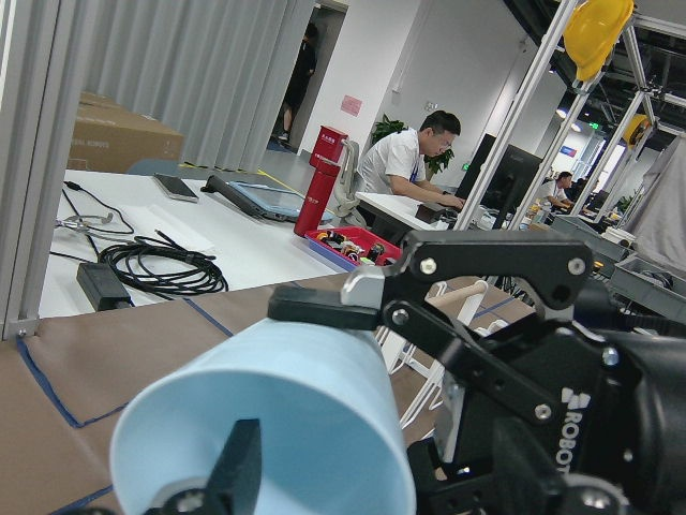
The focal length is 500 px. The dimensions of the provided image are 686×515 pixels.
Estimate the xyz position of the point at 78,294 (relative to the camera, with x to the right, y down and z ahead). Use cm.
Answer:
(-40.6, 5.3, 75.5)

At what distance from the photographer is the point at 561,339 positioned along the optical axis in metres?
0.18

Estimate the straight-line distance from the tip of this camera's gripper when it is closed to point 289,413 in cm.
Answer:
4.3

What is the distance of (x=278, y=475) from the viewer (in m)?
0.18

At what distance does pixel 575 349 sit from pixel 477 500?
67 millimetres

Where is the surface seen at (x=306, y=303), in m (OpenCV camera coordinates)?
(-0.015, 0.016, 0.183)

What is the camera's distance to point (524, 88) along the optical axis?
1259 millimetres

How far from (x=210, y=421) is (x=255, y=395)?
0.058ft

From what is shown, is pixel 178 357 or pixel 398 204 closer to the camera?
pixel 178 357

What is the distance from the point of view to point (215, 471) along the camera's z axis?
0.12m

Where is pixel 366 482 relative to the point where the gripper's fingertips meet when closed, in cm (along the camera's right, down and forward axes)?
(-0.6, 1.5, 0.2)

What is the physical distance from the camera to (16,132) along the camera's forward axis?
0.41 m

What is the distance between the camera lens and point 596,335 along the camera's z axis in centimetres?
18.3

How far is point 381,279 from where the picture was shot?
0.18 meters

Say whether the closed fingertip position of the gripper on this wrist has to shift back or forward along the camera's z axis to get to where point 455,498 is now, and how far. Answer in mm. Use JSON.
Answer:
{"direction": "forward", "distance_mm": 26}

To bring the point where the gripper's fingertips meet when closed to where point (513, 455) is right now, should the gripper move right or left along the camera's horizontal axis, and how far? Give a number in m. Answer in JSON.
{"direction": "right", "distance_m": 0.032}

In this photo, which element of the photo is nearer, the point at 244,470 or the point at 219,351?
the point at 244,470

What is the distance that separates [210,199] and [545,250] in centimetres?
131.1

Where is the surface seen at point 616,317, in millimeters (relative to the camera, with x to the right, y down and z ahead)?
(115, 24, 210)

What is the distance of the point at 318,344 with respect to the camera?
159 millimetres

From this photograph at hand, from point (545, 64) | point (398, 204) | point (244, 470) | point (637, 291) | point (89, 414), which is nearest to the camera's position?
point (244, 470)

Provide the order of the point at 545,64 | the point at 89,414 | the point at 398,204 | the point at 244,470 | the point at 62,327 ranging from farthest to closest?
the point at 398,204, the point at 545,64, the point at 62,327, the point at 89,414, the point at 244,470

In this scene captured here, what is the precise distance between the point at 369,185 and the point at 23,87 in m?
2.43

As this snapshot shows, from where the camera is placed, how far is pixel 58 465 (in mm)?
401

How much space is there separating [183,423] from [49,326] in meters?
0.47

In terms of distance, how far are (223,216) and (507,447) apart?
4.098 ft

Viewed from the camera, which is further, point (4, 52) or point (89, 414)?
point (89, 414)
